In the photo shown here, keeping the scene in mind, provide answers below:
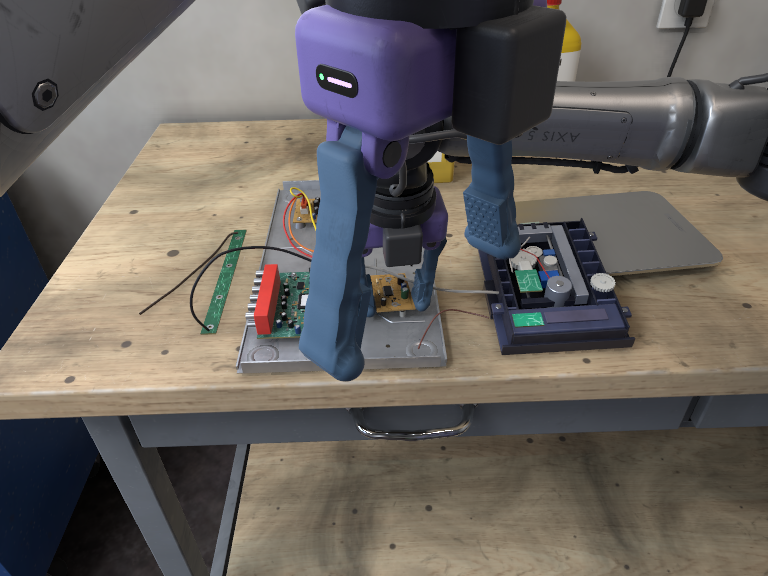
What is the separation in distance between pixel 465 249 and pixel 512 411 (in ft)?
0.66

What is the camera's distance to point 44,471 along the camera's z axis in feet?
3.92

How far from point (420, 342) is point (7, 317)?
902 mm

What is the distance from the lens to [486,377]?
54.9cm

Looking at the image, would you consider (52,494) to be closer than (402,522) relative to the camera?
No

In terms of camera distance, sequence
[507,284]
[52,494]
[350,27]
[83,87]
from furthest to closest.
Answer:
[52,494]
[507,284]
[350,27]
[83,87]

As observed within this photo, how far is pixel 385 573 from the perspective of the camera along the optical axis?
1.06m

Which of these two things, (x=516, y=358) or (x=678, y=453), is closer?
(x=516, y=358)

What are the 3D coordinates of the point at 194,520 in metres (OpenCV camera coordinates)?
(-0.460, 0.565, 1.413)

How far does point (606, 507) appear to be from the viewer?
115.1 centimetres

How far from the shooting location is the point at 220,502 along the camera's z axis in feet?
4.76

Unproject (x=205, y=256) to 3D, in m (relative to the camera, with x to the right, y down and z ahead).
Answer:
(-0.220, -0.039, 0.716)

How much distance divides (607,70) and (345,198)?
981 millimetres

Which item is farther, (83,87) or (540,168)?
(540,168)

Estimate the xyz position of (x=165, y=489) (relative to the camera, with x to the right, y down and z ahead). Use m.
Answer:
(-0.294, 0.272, 0.784)

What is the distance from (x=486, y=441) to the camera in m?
1.28

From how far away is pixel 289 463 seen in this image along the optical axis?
1.25 metres

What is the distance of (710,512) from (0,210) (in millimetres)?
1473

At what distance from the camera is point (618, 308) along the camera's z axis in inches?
22.53

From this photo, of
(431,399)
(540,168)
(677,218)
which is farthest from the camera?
(540,168)

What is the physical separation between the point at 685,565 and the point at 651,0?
0.99m

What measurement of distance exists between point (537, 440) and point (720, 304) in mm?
729

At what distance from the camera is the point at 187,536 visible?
0.86m
